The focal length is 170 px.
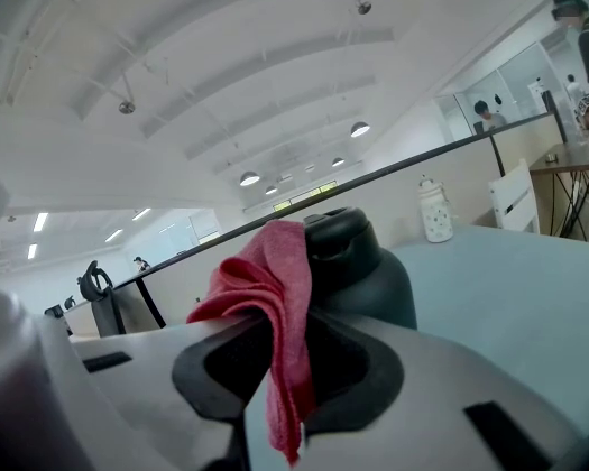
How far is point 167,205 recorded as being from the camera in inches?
127.51

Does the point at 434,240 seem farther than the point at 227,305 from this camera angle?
Yes

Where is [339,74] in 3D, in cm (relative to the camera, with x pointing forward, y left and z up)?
(278.7, -103.7, 362.0)

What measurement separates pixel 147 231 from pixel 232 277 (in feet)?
23.622

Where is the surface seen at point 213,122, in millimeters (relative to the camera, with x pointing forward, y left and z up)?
(3054, 1810, 2484)

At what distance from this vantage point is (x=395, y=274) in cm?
12.5

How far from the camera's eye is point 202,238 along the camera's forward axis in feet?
16.423

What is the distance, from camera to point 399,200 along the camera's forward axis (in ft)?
1.662

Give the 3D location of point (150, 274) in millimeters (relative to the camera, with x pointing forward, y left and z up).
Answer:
(606, 630, -182)

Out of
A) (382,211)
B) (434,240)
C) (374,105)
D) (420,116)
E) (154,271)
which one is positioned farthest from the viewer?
(374,105)

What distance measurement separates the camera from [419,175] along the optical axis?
0.490 m

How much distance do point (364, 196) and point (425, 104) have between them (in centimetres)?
413.5

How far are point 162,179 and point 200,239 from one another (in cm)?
244.0

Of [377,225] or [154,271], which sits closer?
[377,225]

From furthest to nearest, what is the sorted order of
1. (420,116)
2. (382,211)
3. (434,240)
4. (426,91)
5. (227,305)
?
(420,116) > (426,91) > (382,211) > (434,240) > (227,305)

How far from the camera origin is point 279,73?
242.6cm

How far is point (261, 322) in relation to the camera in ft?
0.273

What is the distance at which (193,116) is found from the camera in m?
2.568

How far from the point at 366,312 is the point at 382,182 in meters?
0.512

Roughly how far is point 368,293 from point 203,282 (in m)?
0.625

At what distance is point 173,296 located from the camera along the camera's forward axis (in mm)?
613

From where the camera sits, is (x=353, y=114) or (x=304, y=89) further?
(x=353, y=114)

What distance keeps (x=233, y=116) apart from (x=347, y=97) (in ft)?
9.986
